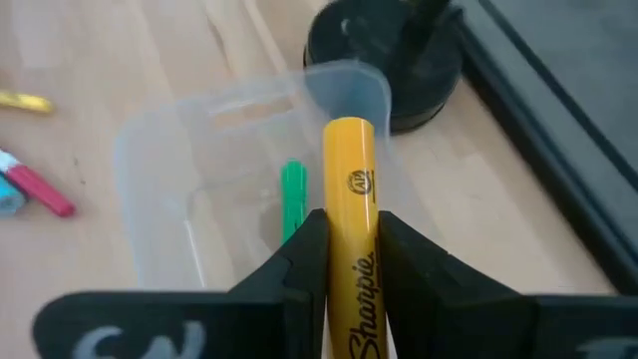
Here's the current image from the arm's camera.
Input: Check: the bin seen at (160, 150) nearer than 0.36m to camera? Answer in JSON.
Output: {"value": true}
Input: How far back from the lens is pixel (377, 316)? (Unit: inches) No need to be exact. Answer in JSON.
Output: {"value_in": 3}
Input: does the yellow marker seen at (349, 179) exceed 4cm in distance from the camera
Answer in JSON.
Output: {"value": true}
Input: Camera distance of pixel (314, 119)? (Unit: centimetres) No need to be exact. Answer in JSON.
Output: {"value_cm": 27}
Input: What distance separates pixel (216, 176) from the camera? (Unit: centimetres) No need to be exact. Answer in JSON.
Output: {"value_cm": 23}
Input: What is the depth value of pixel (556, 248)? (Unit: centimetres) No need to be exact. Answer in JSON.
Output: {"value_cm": 25}
